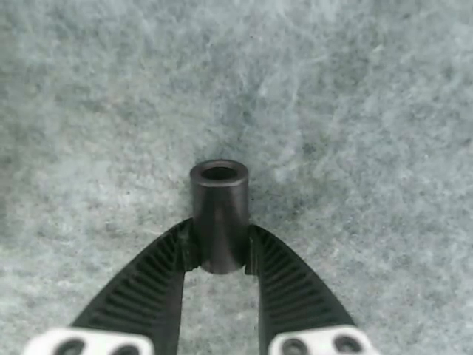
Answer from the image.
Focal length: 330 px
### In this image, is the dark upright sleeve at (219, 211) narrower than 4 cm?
Yes.

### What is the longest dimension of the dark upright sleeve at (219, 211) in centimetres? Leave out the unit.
3.9

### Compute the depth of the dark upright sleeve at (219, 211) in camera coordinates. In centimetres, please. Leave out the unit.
10.4

